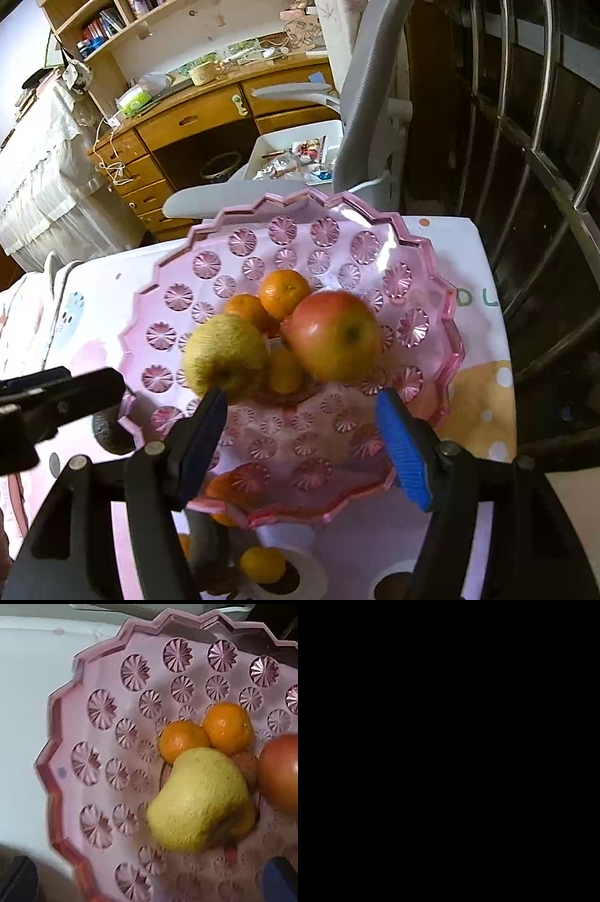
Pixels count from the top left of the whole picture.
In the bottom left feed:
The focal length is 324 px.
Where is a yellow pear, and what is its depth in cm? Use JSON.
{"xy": [199, 800], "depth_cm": 19.0}
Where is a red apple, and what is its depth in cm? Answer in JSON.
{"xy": [295, 772], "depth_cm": 22.1}
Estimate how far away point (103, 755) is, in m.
0.228
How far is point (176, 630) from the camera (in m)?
0.245
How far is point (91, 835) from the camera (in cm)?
19.1
